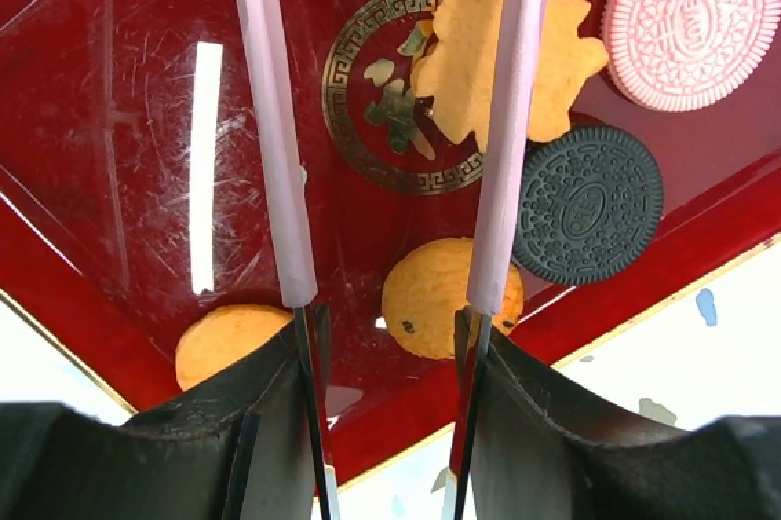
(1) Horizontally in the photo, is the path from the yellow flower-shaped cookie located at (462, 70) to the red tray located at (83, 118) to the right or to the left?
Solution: Left
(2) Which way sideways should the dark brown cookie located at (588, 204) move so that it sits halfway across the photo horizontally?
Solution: Left
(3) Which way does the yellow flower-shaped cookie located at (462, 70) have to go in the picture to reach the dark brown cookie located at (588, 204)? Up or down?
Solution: Down
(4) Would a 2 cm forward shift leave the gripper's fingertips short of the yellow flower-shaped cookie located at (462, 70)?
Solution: Yes
